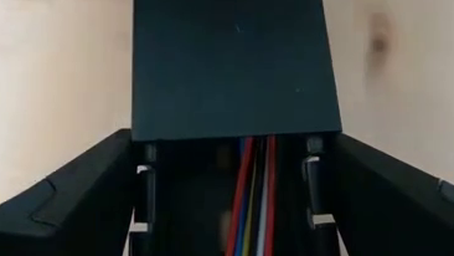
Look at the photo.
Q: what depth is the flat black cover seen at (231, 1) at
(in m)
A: Roughly 0.102 m.
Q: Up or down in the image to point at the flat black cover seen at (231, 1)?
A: It's up.
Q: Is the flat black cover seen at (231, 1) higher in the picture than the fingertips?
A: Yes.
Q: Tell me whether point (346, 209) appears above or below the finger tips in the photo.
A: Point (346, 209) appears below the finger tips in the photo.
